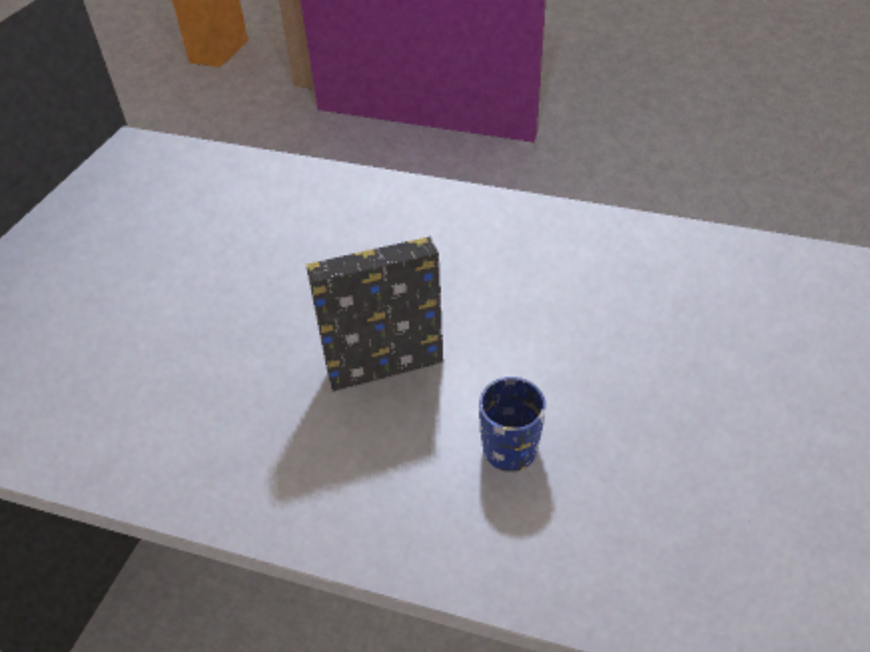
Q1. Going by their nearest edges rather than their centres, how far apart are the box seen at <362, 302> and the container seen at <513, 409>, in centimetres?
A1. around 12.3 cm

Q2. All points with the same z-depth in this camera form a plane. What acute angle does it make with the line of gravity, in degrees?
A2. around 47°

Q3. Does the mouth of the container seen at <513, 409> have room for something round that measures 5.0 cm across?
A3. yes

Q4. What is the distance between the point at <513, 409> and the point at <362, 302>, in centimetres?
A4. around 22.7 cm

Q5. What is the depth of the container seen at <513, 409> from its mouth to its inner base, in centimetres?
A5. around 8.7 cm

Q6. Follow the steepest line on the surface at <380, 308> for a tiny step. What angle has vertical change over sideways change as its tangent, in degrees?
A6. around 90°

